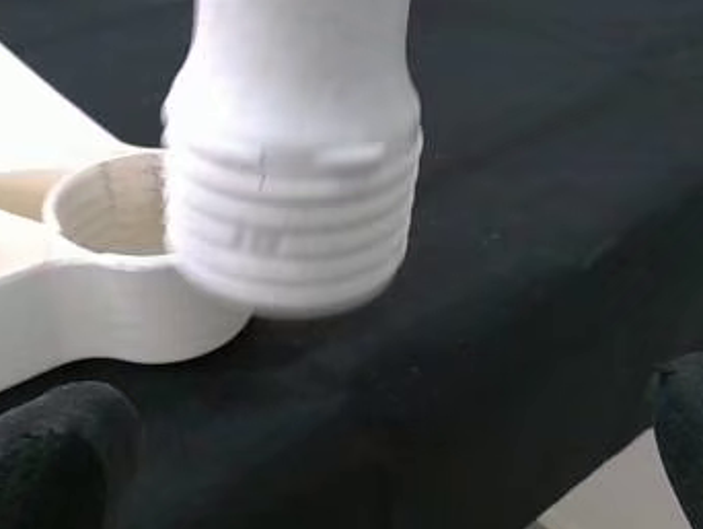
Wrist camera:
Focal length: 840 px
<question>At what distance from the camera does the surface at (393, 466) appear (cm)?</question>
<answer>21.2cm</answer>
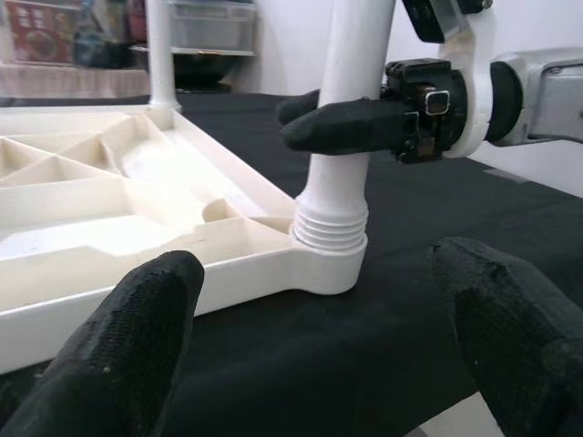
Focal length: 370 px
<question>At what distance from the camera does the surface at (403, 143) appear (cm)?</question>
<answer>20.3cm</answer>
